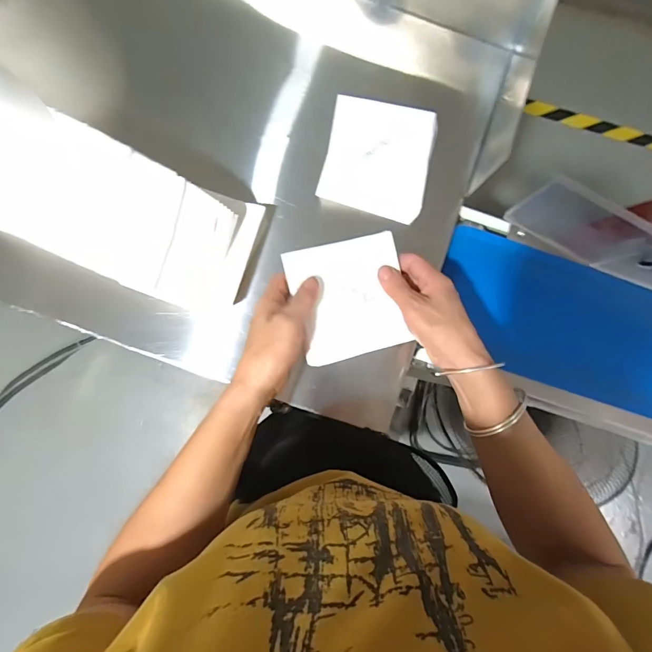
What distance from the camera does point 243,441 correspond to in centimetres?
33.9

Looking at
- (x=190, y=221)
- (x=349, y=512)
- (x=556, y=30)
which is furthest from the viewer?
(x=556, y=30)

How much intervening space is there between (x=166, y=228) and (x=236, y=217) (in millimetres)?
74

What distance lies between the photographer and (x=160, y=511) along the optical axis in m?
0.31

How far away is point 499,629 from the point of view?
18.8 centimetres

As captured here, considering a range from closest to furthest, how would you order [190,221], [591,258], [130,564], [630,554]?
1. [130,564]
2. [190,221]
3. [591,258]
4. [630,554]

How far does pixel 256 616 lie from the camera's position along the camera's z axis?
0.621 ft

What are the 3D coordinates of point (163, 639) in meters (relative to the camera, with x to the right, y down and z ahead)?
(-0.078, 0.150, 0.181)

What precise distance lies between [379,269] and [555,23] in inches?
84.86

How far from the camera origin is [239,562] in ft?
0.71

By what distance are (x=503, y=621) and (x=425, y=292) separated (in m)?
0.26

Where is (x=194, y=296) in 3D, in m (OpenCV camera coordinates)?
(-0.135, -0.031, 0.388)

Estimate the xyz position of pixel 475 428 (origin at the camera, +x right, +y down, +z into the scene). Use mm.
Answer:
(142, 97, 358)

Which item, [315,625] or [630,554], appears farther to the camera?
[630,554]

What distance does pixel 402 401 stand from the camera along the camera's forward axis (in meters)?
1.22

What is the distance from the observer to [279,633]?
18.5cm

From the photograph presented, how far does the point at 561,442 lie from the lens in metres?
0.90

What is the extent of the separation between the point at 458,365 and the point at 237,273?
24.6 cm

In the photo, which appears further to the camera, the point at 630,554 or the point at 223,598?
the point at 630,554

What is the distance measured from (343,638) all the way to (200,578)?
0.08 m

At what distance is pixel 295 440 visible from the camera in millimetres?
413

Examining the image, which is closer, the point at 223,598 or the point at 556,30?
the point at 223,598

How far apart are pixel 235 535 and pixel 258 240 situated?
29.9 cm
